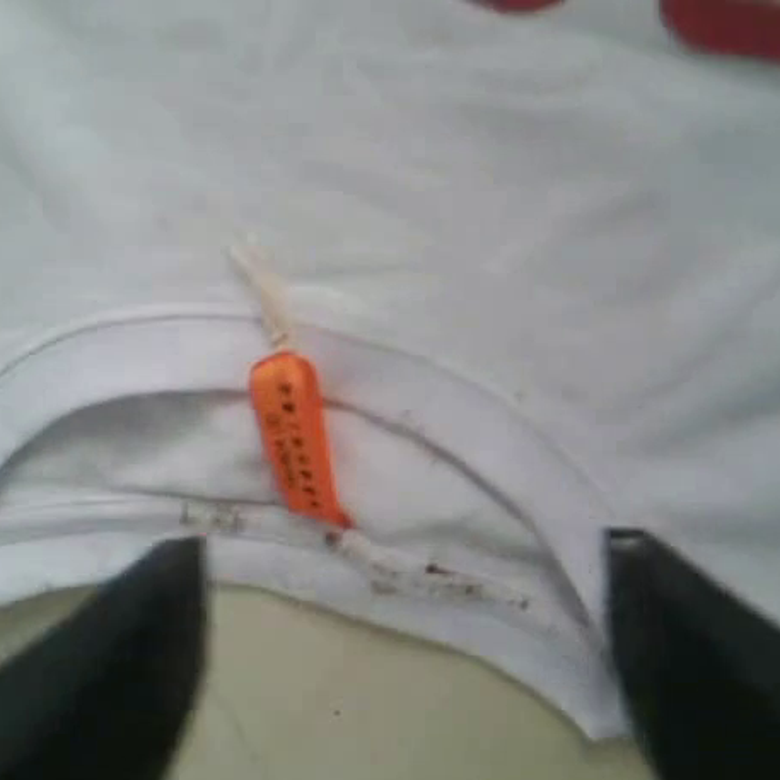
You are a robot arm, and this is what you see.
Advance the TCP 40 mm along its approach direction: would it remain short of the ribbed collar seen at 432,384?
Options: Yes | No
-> Yes
